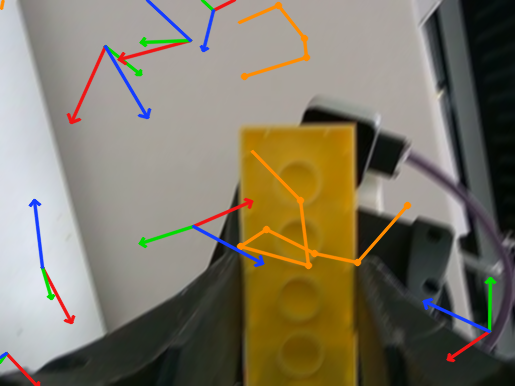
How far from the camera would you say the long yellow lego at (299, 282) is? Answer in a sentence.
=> The long yellow lego at (299, 282) sits about 13.9 cm away.
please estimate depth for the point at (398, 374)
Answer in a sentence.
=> I'd say 7.1 cm.
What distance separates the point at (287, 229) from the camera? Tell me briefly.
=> Roughly 13.8 cm.
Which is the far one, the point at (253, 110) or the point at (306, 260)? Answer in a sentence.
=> The point at (253, 110) sits farther back.
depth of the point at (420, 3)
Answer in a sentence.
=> That's 148.5 cm.
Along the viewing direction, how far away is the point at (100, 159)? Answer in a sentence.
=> I'd say 76.2 cm.
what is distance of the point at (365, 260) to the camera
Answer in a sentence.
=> It's 13.6 cm away.
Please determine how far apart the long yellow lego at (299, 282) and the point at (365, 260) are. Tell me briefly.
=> ~1.9 cm
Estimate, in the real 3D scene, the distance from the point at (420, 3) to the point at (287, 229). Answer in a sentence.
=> It's about 153.3 cm.
